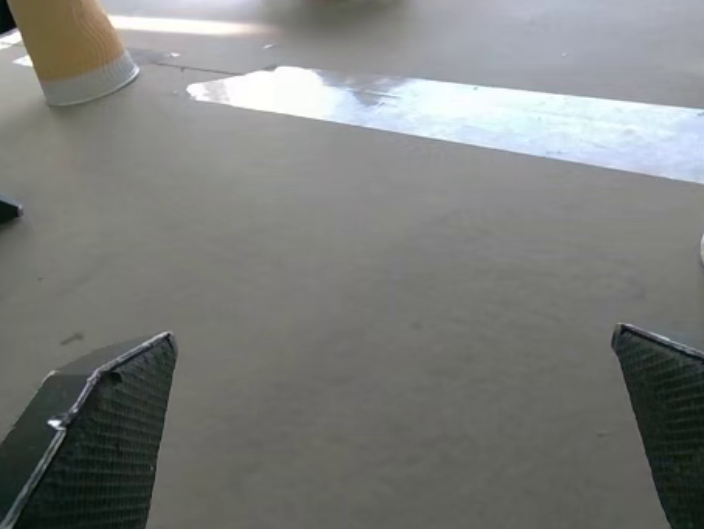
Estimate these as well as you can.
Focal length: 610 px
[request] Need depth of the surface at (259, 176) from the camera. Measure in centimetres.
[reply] 29.2 centimetres
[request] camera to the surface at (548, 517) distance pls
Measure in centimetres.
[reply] 13.5 centimetres
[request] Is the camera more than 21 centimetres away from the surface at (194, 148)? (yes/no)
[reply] yes
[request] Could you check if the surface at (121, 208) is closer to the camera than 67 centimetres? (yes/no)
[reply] yes
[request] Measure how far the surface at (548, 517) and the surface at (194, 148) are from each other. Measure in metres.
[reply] 0.266 metres
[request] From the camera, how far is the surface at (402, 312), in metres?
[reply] 0.198 metres
